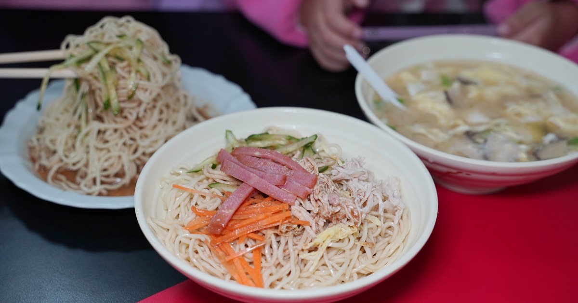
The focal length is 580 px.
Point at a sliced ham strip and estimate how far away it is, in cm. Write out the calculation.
Position in the image: (278, 170)
Endpoints: (234, 156), (316, 182)
Apparent span = sqrt((316 - 234)**2 + (182 - 156)**2) = 86 px
Physical span ~ 5.2 cm
Distance = focal length * physical span / apparent span = 580 * 5.2 / 86 = 35.1 cm
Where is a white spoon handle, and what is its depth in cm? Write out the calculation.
Position in the image: (371, 75)
Endpoints: (343, 46), (400, 107)
Apparent span = sqrt((400 - 343)**2 + (107 - 46)**2) = 83 px
Physical span ~ 6.8 cm
Distance = focal length * physical span / apparent span = 580 * 6.8 / 83 = 47.5 cm
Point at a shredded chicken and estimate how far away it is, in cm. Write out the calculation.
Position in the image: (347, 195)
Endpoints: (291, 208), (399, 188)
Apparent span = sqrt((399 - 291)**2 + (208 - 188)**2) = 110 px
Physical span ~ 6.7 cm
Distance = focal length * physical span / apparent span = 580 * 6.7 / 110 = 35.3 cm
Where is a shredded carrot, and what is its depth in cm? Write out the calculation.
Position in the image: (241, 231)
Endpoints: (189, 231), (307, 221)
Apparent span = sqrt((307 - 189)**2 + (231 - 221)**2) = 118 px
Physical span ~ 6.7 cm
Distance = focal length * physical span / apparent span = 580 * 6.7 / 118 = 32.9 cm
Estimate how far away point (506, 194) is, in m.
0.44
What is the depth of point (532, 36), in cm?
59.0
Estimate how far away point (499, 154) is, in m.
0.41
